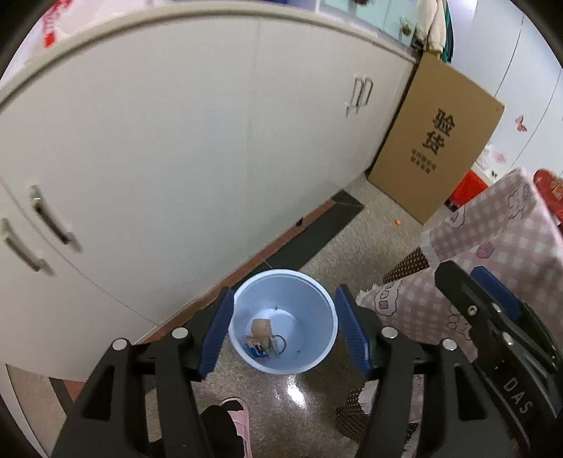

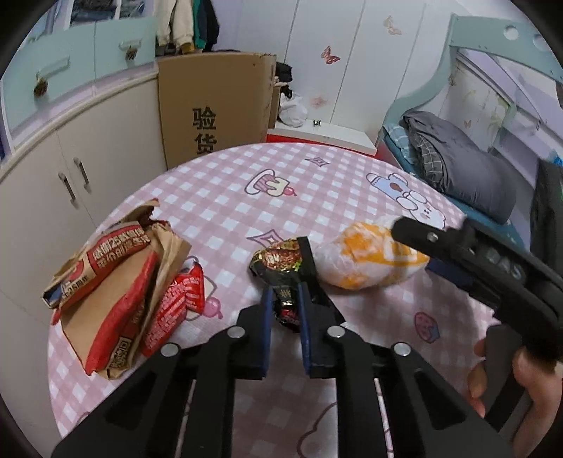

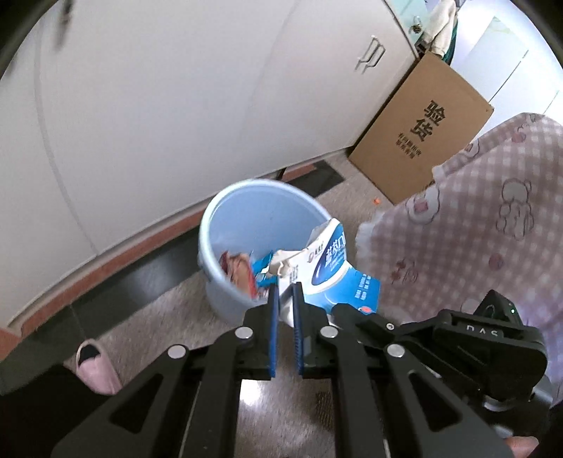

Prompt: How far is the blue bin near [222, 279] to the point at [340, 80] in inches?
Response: 23.8 inches

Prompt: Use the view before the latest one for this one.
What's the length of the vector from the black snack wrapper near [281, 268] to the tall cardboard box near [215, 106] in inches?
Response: 31.6 inches

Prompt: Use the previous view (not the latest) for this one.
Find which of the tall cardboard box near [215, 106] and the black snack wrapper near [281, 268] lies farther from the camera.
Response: The tall cardboard box

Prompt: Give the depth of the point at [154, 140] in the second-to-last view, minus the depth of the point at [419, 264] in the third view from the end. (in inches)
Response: 14.0 inches

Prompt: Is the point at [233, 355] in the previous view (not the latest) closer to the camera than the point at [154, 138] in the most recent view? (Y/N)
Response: Y

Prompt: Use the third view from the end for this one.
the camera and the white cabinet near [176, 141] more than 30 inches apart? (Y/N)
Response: N

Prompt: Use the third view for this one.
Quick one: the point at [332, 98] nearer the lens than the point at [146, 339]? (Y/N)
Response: N

